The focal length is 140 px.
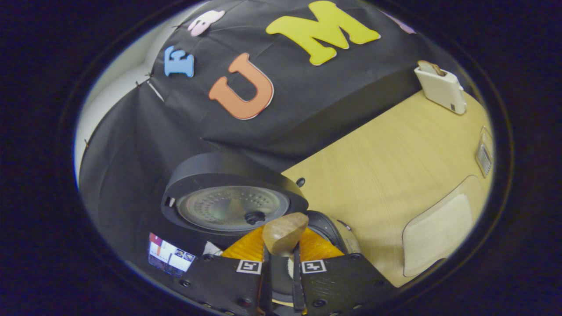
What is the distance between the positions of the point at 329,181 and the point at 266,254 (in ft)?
1.60

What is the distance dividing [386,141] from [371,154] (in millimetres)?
92

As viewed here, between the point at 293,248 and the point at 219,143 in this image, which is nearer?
the point at 293,248

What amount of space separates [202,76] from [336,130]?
29.91 inches

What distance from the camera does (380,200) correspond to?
0.33 metres

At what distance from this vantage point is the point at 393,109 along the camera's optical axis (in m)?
0.45

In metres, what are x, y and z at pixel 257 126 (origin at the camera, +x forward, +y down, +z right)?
(0.702, -0.260, -0.104)

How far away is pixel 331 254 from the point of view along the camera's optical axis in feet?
0.25

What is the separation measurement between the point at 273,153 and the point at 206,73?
65.9 centimetres

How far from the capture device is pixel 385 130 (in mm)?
446

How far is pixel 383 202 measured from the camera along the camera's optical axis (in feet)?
1.03

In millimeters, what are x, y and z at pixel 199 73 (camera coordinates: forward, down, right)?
(497, -585, -412)

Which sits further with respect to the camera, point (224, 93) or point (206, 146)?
point (206, 146)

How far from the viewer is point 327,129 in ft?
2.07

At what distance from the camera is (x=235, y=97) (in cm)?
59.6

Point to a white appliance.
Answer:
(441,87)

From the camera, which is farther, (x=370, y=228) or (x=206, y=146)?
(x=206, y=146)

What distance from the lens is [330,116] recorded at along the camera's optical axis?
1.870 ft
